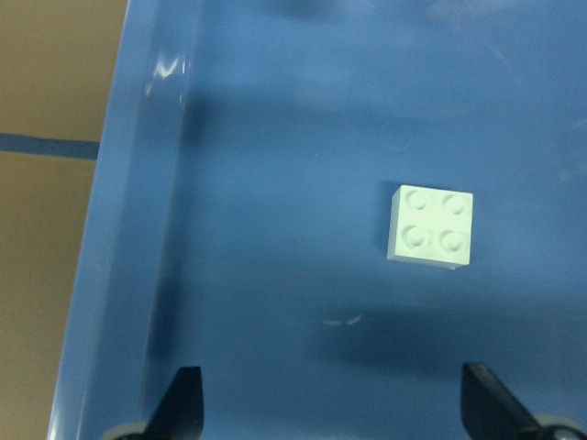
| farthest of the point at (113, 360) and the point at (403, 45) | point at (403, 45) |
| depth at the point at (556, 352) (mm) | 191 |
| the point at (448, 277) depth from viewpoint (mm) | 198 |
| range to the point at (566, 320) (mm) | 194 |
